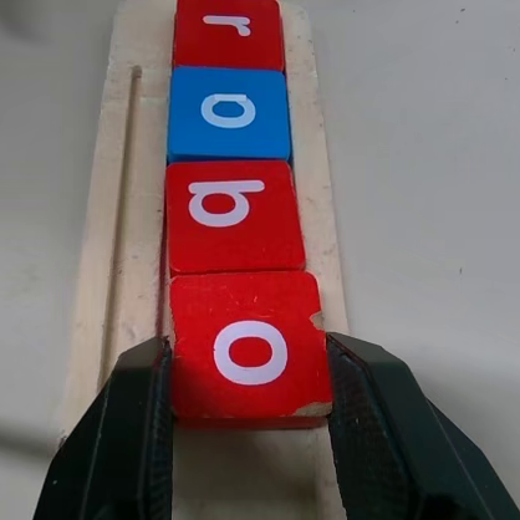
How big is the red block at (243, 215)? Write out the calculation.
Actual span ≈ 2.9 cm
Edge pixels: (166, 218), (297, 213)
Span in the image = √((297 - 166)² + (218 - 213)²) = 131 px
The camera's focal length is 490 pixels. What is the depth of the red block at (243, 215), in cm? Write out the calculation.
Distance from the camera = focal length × actual span / span in the image = 490 × 2.9 / 131 = 10.8 cm
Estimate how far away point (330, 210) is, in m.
0.122
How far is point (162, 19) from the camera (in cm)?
15.0
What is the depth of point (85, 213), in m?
0.121
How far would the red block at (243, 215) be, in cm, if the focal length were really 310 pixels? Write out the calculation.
Distance from the camera = focal length × actual span / span in the image = 310 × 2.9 / 131 = 6.9 cm
